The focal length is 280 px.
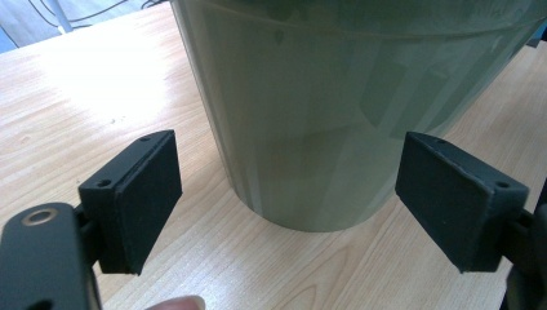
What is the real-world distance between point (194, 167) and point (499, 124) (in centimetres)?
33.0

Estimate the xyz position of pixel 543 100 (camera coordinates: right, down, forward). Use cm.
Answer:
(32.6, -6.6, 33.6)

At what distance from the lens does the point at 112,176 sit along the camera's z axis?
73mm

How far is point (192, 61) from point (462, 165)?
126 mm

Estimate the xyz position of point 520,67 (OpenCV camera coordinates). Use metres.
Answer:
(0.337, -0.119, 0.379)

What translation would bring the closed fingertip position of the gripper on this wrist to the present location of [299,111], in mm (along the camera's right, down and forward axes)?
(7, -14, 12)

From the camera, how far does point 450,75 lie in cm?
10.1

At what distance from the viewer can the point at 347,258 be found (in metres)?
0.209

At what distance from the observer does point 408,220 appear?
231 mm

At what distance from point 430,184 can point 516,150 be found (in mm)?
278

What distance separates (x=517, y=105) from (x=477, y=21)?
0.335m

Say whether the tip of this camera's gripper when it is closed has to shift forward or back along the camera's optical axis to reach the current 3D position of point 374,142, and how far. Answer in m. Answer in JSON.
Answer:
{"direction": "forward", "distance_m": 0.022}

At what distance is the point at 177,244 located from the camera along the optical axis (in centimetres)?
21.4

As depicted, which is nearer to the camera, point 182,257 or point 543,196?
point 182,257

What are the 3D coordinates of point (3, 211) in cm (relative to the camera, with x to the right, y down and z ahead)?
(-22.3, 4.6, 22.9)

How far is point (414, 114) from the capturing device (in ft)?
0.384

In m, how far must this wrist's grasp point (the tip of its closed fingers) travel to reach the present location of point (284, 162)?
0.047

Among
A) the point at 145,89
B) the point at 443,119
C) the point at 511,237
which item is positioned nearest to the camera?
the point at 511,237

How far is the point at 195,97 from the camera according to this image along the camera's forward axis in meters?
0.330

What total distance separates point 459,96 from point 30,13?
2525mm

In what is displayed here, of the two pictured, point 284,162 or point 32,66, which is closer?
point 284,162

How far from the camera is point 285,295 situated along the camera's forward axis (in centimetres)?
19.3

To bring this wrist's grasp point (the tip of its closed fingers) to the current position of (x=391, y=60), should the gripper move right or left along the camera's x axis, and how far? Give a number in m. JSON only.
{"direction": "right", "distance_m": 0.034}

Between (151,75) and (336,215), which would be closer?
(336,215)

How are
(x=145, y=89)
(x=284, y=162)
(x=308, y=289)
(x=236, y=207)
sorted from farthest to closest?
(x=145, y=89) > (x=236, y=207) > (x=308, y=289) > (x=284, y=162)

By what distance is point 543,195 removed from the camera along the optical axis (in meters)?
0.246

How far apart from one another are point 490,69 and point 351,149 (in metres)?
0.062
